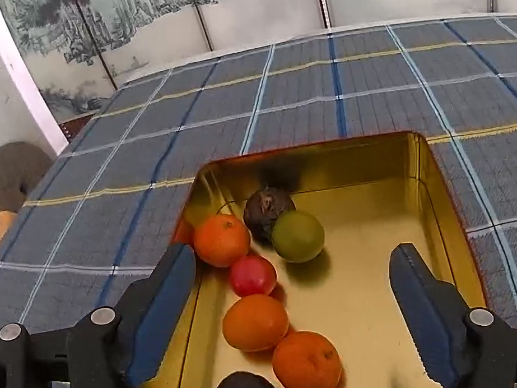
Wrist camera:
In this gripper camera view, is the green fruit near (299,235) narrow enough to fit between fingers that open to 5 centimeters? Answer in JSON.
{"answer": true}
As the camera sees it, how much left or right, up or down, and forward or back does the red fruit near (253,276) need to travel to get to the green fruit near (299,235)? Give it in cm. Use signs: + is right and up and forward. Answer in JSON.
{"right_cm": 2.9, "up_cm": 2.3, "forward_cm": 1.4}
